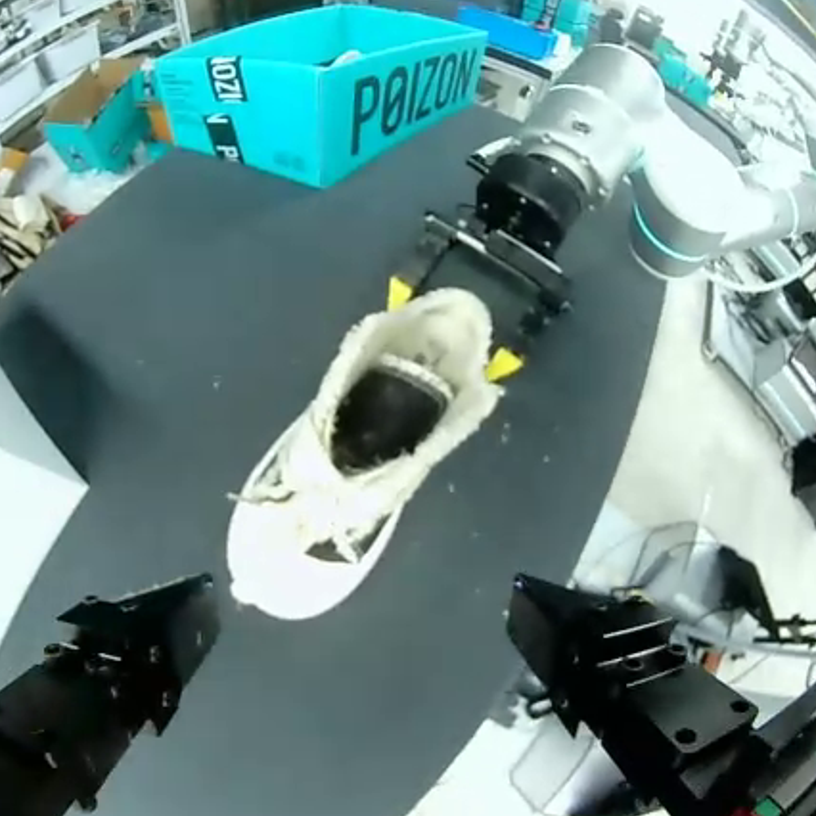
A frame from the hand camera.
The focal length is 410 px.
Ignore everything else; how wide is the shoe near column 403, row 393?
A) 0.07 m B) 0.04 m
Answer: A)
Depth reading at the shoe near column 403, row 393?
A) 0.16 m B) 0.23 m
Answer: B)
